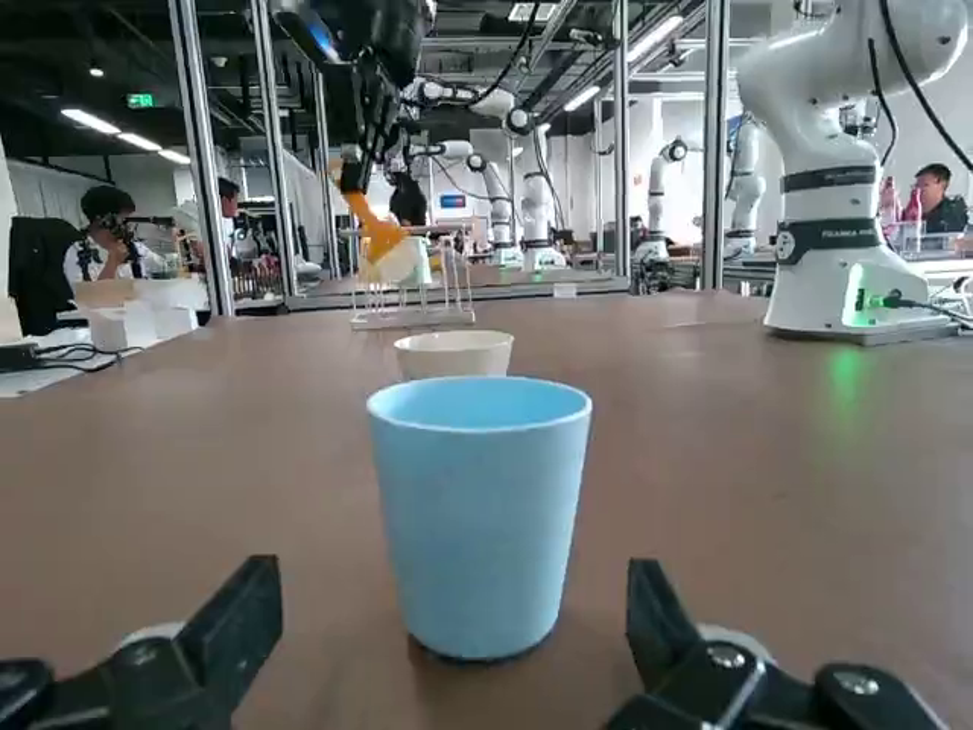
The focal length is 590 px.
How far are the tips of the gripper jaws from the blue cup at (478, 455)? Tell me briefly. Around 3.2 cm to the blue cup at (478, 455).
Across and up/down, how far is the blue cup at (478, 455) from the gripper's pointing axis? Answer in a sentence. It's 0.5 cm to the right and 2.4 cm up in the gripper's frame.
